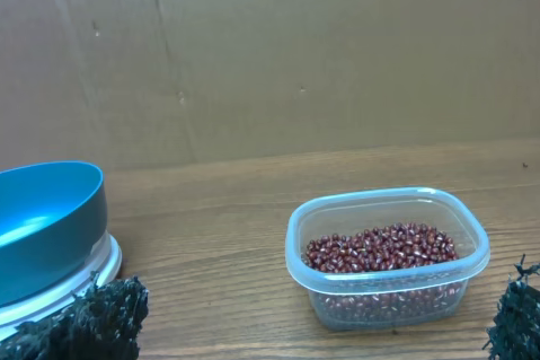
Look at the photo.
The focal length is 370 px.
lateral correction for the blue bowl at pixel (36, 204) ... left
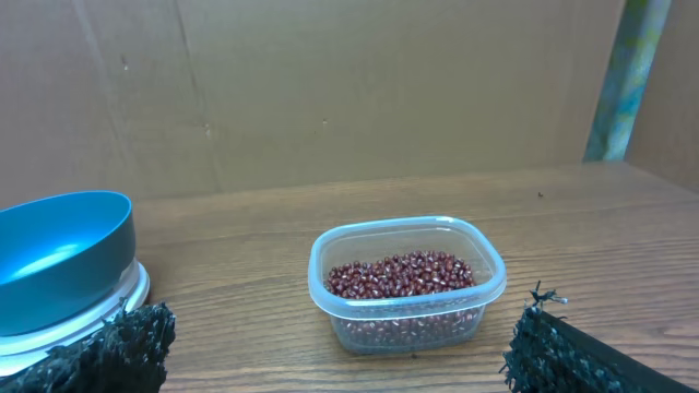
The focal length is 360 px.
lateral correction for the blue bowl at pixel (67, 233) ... left
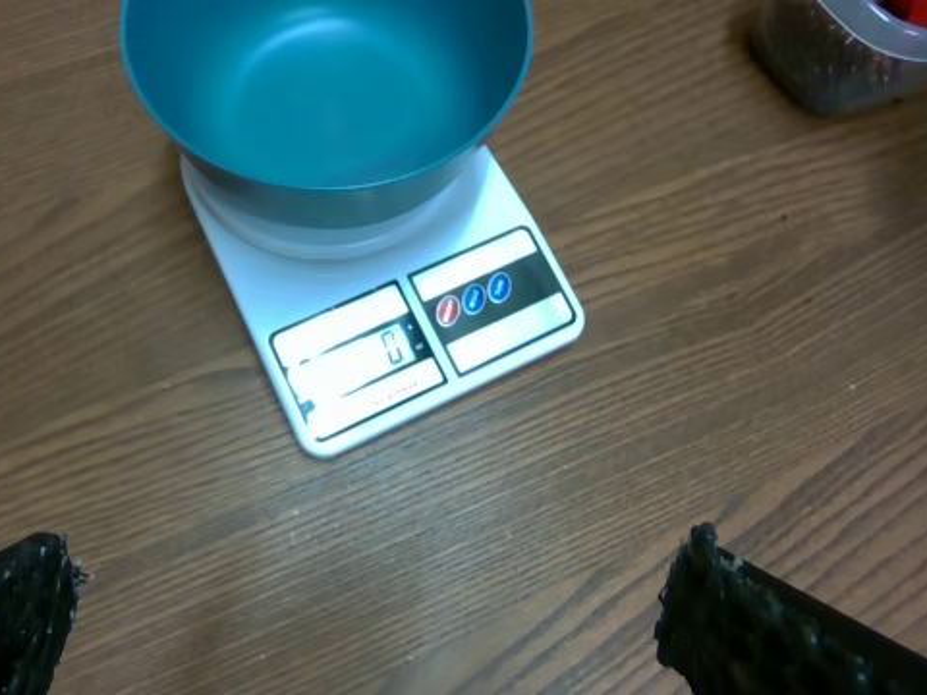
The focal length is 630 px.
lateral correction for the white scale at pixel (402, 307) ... right
